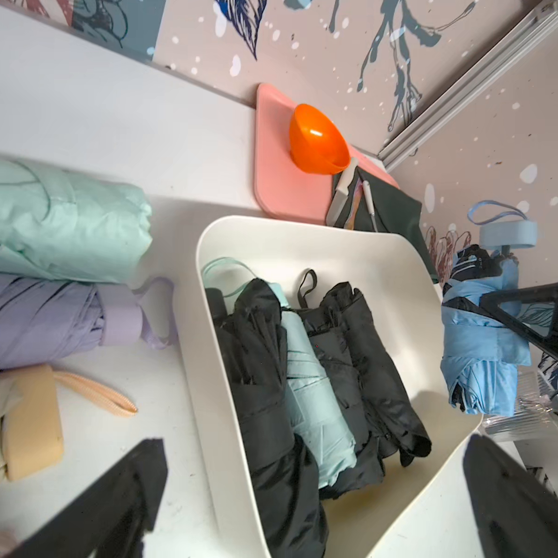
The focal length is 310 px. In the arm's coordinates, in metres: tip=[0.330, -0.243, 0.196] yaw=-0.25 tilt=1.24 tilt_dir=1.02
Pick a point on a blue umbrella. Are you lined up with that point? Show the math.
Blue umbrella: at (479, 338)
Going straight down, the gripper lands at: (136, 494)
Error right in the picture ≈ 0.238 m
Error up in the picture ≈ 0.122 m
Picture right, in the arm's axes = (cos(yaw), sin(yaw)) = (cos(-0.25), sin(-0.25)) = (0.969, -0.247)
Picture up, in the arm's axes = (-sin(yaw), cos(yaw)) = (0.247, 0.969)
Move = error right × picture right + error up × picture up = 0.238 × (0.969, -0.247) + 0.122 × (0.247, 0.969) = (0.261, 0.059) m
Goal = tip + move = (0.330, -0.243) + (0.261, 0.059) = (0.591, -0.184) m
Distance to move = √(0.261² + 0.059²) = 0.268 m
Lined up (within 0.02 m)? 0.268 ≥ 0.02, so no
